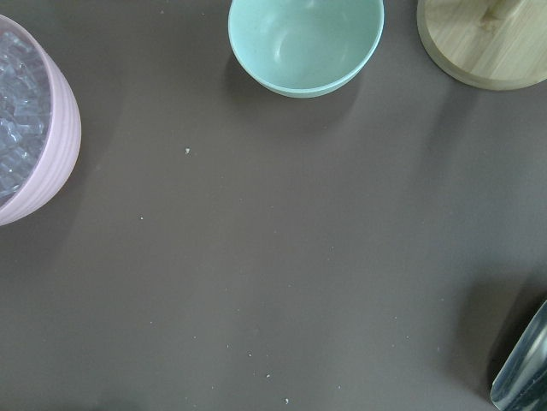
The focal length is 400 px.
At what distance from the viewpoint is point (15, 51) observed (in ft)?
1.195

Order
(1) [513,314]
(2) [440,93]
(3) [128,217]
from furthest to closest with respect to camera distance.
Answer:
(3) [128,217]
(2) [440,93]
(1) [513,314]

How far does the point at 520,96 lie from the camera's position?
1.194 feet

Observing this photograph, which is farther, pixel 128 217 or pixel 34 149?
pixel 128 217

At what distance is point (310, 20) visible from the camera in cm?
39.3

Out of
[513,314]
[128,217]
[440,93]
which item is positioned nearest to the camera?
[513,314]

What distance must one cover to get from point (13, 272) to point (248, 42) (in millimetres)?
336

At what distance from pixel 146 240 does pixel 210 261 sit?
0.070 meters

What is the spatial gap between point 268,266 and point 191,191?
0.108 m

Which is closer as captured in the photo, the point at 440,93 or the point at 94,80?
the point at 440,93

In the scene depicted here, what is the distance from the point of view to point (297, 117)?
39.1 cm

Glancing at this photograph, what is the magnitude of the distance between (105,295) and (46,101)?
191mm

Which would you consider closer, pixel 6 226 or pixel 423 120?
pixel 423 120

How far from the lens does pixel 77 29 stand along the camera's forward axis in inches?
17.24

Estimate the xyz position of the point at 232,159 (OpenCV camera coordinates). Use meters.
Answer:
(-0.042, -0.044, 0.394)

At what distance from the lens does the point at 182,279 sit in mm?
386

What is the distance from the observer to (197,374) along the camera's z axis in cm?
37.3

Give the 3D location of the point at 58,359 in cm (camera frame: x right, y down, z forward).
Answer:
(-21.6, 15.4, 39.3)

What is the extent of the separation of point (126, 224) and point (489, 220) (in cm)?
34.6

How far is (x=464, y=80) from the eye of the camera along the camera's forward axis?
1.213 ft

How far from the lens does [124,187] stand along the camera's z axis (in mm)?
407

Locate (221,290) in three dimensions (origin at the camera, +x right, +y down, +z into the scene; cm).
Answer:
(-5.1, 8.3, 38.0)

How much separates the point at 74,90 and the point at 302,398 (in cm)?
39.1
